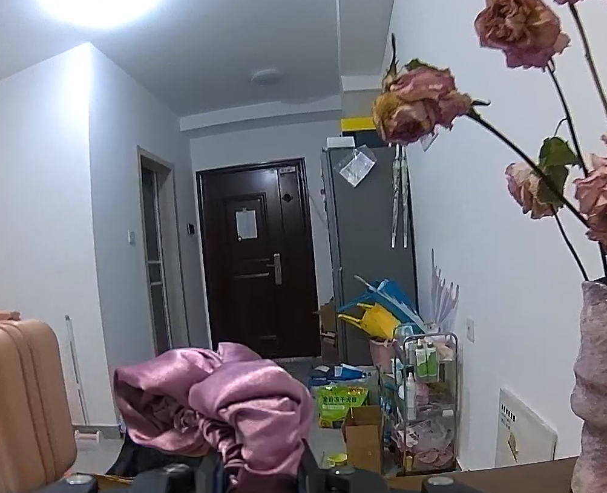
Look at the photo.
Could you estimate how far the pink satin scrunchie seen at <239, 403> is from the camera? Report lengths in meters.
0.119

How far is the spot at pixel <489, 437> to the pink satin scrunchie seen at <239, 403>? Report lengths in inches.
62.2

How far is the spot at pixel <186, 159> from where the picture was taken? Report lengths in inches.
185.5

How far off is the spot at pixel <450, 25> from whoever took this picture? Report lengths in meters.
1.526

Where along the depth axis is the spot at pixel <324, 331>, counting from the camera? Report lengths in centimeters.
435.1

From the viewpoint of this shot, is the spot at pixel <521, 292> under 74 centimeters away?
nope

